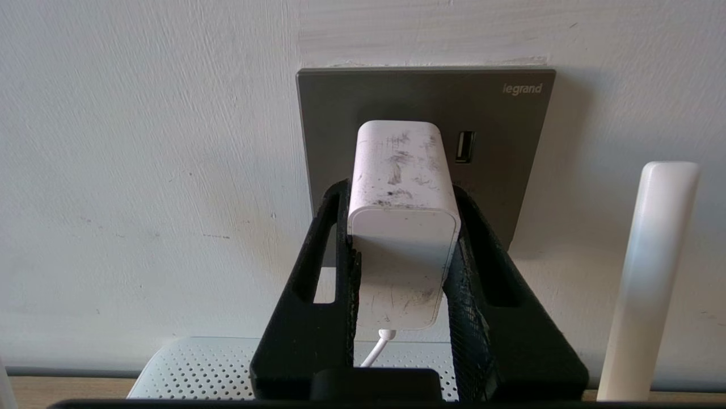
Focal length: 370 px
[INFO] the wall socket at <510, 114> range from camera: 13.3 cm
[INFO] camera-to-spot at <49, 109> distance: 15.0 cm
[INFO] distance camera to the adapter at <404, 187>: 10.2 cm
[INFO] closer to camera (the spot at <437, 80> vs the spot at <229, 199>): the spot at <437, 80>
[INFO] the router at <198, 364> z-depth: 20.3 cm
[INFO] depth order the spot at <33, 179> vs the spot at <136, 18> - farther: the spot at <33, 179>
